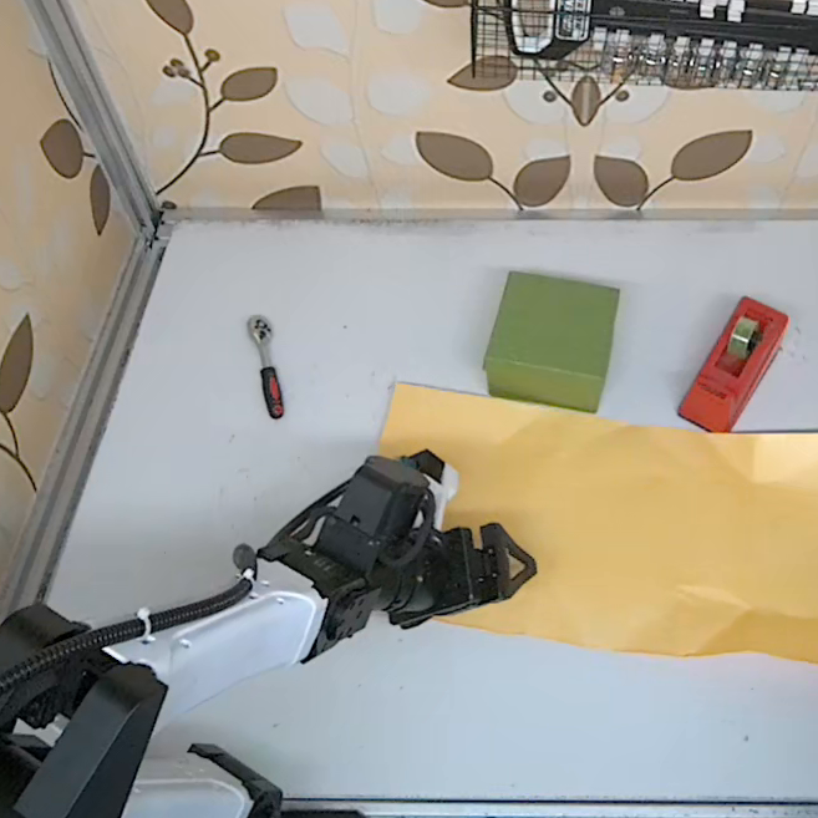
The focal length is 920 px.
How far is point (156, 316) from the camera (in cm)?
114.7
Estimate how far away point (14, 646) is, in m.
0.459
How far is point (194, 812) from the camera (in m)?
0.589
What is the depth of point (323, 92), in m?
1.113
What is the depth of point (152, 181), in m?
1.241
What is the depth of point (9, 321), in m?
0.981
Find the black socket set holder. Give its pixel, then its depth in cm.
(557, 1), 85.2 cm
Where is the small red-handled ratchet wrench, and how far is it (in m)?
(260, 330), 1.092 m
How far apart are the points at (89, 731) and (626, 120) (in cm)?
89.0
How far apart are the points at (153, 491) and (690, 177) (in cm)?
75.6
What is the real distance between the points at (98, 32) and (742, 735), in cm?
100.7
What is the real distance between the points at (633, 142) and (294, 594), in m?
0.744
